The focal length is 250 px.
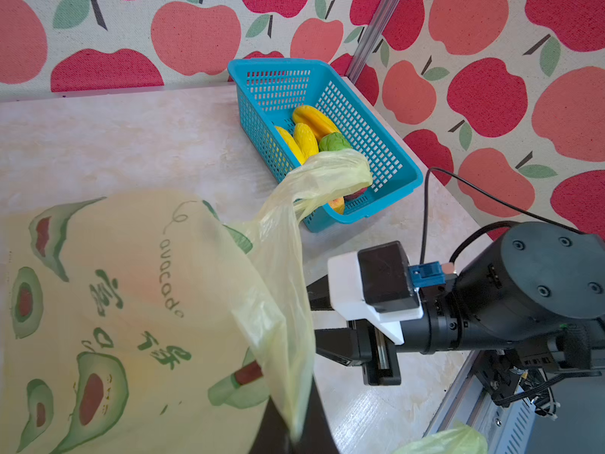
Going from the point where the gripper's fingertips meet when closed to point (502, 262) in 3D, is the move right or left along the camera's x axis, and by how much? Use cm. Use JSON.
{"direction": "right", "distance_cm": 12.2}

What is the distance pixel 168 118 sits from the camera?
46.3 centimetres

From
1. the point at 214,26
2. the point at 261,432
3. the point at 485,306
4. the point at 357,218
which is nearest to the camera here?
the point at 261,432

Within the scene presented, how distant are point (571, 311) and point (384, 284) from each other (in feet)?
0.31

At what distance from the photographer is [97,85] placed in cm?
45.2

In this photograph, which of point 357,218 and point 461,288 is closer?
point 461,288

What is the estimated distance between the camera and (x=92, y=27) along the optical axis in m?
0.39

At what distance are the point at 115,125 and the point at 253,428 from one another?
486mm

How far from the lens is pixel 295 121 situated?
57.5cm

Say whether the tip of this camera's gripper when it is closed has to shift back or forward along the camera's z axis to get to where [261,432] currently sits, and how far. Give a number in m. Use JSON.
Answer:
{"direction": "back", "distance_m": 0.033}

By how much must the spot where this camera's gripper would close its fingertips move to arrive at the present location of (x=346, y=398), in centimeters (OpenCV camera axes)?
(6.1, 16.5, 24.9)

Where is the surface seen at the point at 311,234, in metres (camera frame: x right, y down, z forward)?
(0.014, 0.012, 0.456)

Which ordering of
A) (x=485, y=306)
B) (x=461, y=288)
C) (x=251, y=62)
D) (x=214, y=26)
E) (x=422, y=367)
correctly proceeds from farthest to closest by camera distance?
(x=214, y=26) → (x=251, y=62) → (x=422, y=367) → (x=461, y=288) → (x=485, y=306)

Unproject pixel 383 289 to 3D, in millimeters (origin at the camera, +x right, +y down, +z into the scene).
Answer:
(51, 37, 163)

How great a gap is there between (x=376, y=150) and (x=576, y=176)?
0.44m

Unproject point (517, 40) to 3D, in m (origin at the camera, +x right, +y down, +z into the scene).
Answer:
(0.464, -0.378, 0.557)

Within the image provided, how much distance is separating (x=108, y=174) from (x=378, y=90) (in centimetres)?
78.6

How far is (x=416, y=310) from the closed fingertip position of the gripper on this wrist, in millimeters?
109

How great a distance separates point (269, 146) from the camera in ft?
1.45

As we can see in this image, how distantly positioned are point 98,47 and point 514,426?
2.948 feet

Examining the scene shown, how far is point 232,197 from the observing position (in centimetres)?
43.1

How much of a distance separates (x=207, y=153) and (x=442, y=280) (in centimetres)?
42.3

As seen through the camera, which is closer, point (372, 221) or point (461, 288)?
point (461, 288)

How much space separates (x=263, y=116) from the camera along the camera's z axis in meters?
0.41

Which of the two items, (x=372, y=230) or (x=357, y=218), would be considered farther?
(x=372, y=230)

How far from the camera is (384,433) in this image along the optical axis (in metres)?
0.34

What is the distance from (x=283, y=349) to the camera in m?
0.08
